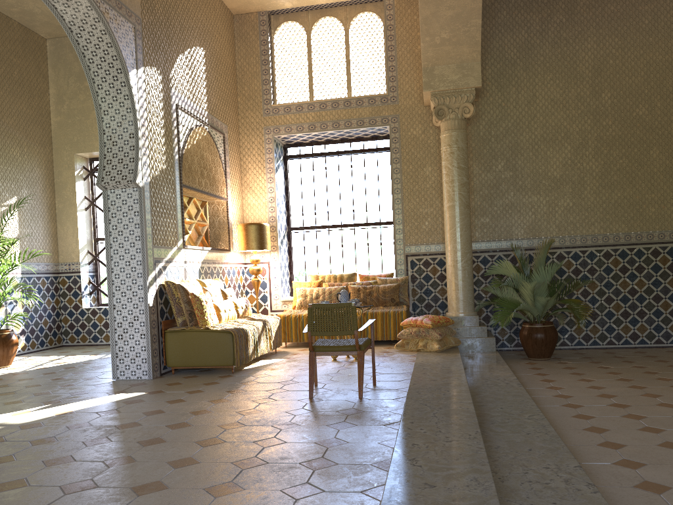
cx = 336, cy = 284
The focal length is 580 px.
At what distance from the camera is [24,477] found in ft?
15.9

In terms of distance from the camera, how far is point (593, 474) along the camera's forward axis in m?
5.33

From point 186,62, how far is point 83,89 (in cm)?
512

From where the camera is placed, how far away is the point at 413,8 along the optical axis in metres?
13.4

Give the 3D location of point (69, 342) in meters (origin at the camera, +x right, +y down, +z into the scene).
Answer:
(-6.97, 1.51, 15.18)

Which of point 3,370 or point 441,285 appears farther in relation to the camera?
point 441,285

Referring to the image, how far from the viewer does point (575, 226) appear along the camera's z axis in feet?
42.5

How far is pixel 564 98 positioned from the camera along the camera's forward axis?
12.9 meters

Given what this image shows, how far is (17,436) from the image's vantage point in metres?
6.21

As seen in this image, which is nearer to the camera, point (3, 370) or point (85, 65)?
point (85, 65)

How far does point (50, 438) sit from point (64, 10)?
6.06 meters

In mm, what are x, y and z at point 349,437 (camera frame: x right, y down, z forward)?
(123, 1463, 5583)

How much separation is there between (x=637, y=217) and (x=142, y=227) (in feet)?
33.8

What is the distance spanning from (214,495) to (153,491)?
0.51 m

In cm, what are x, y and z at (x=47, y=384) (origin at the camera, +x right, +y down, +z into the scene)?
(-465, 161, 937)

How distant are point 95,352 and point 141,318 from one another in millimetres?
4864

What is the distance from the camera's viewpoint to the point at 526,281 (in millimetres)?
11863

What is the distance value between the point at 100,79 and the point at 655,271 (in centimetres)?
1163

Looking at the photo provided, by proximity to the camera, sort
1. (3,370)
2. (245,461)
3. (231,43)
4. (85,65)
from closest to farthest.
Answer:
(245,461) → (85,65) → (3,370) → (231,43)

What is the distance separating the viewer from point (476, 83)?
12.2 metres

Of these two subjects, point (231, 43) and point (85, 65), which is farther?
point (231, 43)

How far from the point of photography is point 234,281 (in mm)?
13450

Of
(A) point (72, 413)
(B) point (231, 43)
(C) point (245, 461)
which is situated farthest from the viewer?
(B) point (231, 43)
